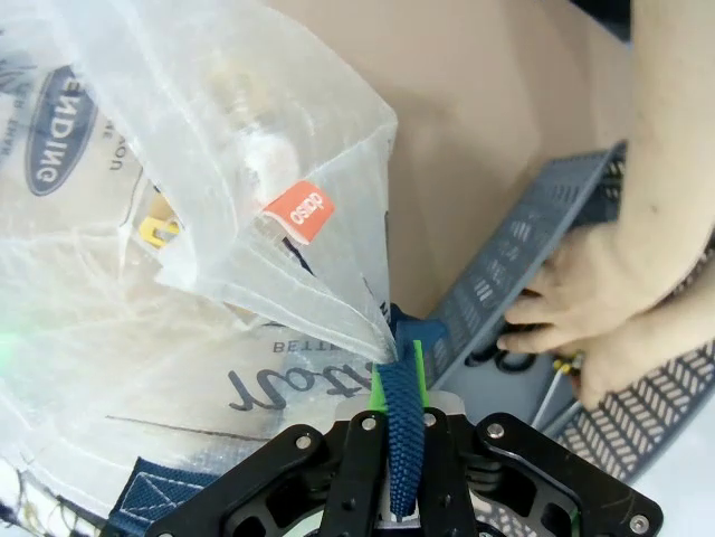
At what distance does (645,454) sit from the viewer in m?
0.258

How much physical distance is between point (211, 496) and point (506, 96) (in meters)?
0.354

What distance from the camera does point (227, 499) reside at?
0.255 ft

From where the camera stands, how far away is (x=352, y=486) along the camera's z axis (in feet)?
0.260

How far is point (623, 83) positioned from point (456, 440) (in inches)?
15.12

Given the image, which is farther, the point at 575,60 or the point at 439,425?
the point at 575,60

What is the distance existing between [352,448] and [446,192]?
284 mm

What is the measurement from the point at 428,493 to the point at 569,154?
0.341 m

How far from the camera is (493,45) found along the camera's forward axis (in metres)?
0.303

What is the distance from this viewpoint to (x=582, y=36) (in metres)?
0.292

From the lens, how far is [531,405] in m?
0.380

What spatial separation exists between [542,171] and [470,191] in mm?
66

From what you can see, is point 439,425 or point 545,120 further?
point 545,120

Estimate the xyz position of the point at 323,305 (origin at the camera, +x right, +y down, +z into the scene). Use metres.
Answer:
(-0.012, 0.010, 0.139)

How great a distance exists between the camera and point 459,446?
0.094 meters

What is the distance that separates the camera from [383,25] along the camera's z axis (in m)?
0.305

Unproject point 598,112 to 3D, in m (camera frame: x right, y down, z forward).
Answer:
(0.224, -0.153, 0.311)

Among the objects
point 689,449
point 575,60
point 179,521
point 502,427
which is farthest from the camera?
point 689,449

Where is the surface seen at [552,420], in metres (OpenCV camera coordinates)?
(0.210, 0.155, 0.386)

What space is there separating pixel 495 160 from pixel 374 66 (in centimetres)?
13.2

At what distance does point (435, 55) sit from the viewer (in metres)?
0.309

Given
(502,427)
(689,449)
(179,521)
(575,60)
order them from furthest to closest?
(689,449)
(575,60)
(502,427)
(179,521)

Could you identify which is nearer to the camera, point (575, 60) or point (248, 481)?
point (248, 481)
